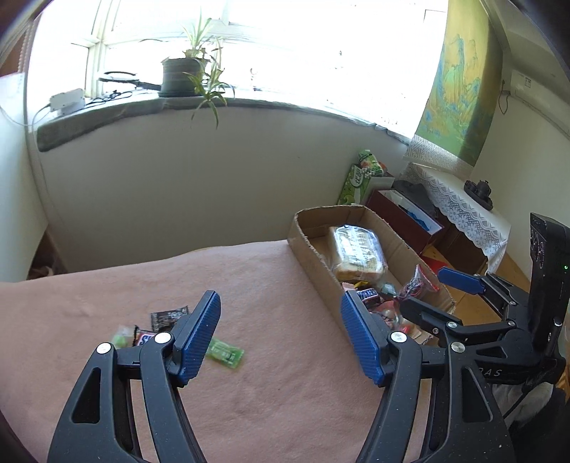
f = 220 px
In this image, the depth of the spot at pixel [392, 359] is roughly 6.8 centimetres.
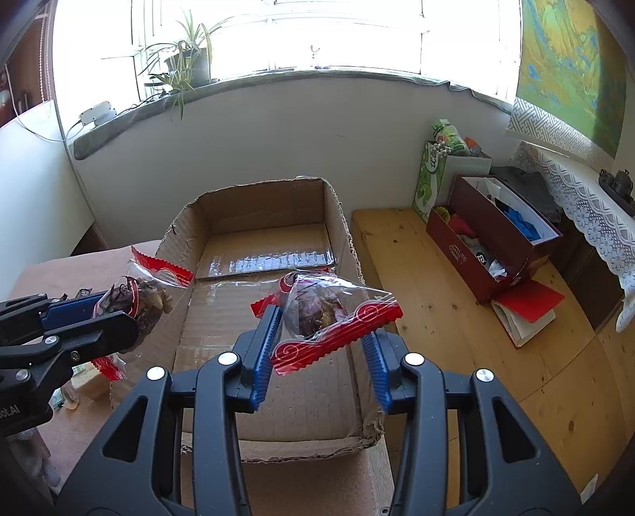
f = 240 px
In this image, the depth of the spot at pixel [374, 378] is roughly 7.8 centimetres.
